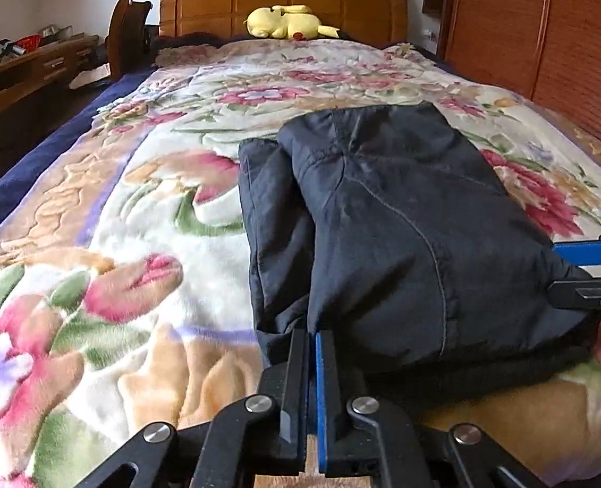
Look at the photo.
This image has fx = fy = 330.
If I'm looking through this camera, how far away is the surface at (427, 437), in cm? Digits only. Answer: 6.5
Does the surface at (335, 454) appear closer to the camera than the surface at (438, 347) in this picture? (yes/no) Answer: yes
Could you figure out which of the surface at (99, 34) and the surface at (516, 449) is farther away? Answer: surface at (99, 34)
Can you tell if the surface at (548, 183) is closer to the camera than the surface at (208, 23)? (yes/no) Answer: yes
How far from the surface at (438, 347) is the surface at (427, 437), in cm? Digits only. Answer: 8.6
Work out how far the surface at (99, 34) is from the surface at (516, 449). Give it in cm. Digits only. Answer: 227.0
